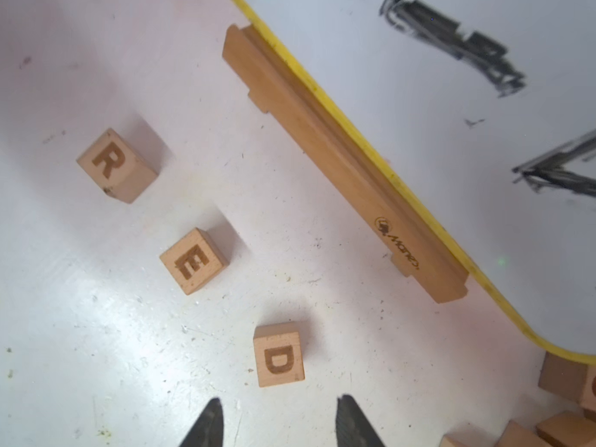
For the small light-wood cube located at (109, 160), the stationary target, which direction must the wooden stand located at (279, 94) be moved horizontally in the image?
A) left B) right
=> A) left
Can you confirm whether the light-wood letter block located at (192, 260) is narrower than 0.02 m?
A) Yes B) No
=> B) No
For reaching the wooden stand located at (279, 94), does the light-wood letter block located at (192, 260) go up or down in the picture?
A) down B) up
=> B) up
On the screen, which way vertically is the light-wood letter block located at (192, 260) from the small light-wood cube located at (109, 160)? Up or down?
A) up B) down
=> B) down
If the camera stays put, does the light-wood letter block located at (192, 260) need to go right or left to end up horizontally centred?
A) right B) left
=> A) right
